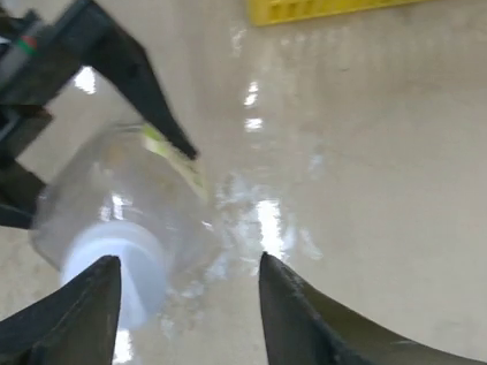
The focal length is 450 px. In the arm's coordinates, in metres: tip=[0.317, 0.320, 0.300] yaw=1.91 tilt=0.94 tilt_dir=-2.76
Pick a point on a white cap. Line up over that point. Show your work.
White cap: at (121, 238)
Going straight down, the gripper lands at: (208, 246)
Offset right in the picture ~ -0.025 m
Offset up in the picture ~ 0.008 m
Picture right, in the arm's axes = (cos(yaw), sin(yaw)) = (cos(1.91), sin(1.91)) = (-0.333, 0.943)
Picture up, in the arm's axes = (-sin(yaw), cos(yaw)) = (-0.943, -0.333)
Move = offset right * picture right + offset up * picture up = -0.025 * (-0.333, 0.943) + 0.008 * (-0.943, -0.333) = (0.001, -0.026) m
Target = tip + move = (0.317, 0.320) + (0.001, -0.026) = (0.318, 0.294) m
Distance to move = sqrt(0.001**2 + (-0.026)**2) = 0.026 m
Lined up to begin with (within 0.02 m)? 0.026 >= 0.02, so no
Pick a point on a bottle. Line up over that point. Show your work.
Bottle: at (129, 196)
Going straight down, the gripper lands at: (208, 246)
Offset right in the picture ~ -0.028 m
Offset up in the picture ~ 0.026 m
Picture right, in the arm's axes = (cos(yaw), sin(yaw)) = (cos(1.91), sin(1.91)) = (-0.333, 0.943)
Picture up, in the arm's axes = (-sin(yaw), cos(yaw)) = (-0.943, -0.333)
Move = offset right * picture right + offset up * picture up = -0.028 * (-0.333, 0.943) + 0.026 * (-0.943, -0.333) = (-0.015, -0.035) m
Target = tip + move = (0.317, 0.320) + (-0.015, -0.035) = (0.302, 0.285) m
Distance to move = sqrt((-0.015)**2 + (-0.035)**2) = 0.038 m
Lined up to begin with (within 0.02 m)? 0.038 >= 0.02, so no
